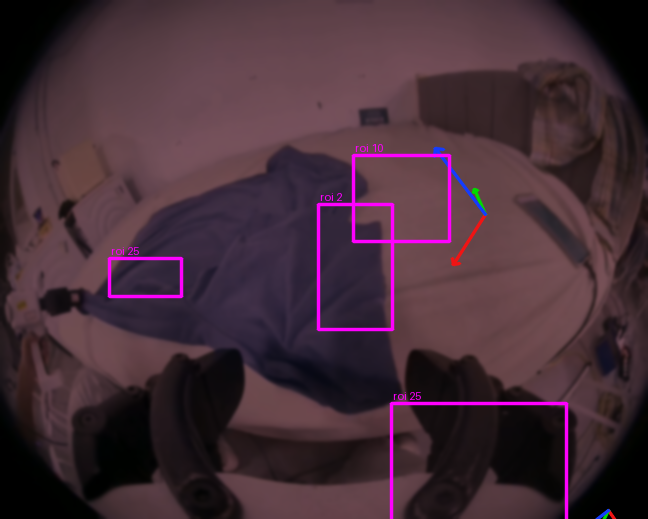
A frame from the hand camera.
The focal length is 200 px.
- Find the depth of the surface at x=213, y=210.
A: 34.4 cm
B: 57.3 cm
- A
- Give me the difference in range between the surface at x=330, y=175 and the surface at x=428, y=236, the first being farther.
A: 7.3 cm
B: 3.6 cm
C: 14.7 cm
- C
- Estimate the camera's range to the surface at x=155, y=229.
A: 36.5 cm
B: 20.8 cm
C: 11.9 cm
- A
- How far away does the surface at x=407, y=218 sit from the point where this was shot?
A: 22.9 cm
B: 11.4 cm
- A
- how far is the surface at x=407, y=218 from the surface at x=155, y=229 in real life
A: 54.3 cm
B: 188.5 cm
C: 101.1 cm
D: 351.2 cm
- A
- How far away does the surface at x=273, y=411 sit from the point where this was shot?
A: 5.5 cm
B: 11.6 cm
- B
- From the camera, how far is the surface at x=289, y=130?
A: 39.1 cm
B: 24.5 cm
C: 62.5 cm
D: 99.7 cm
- D
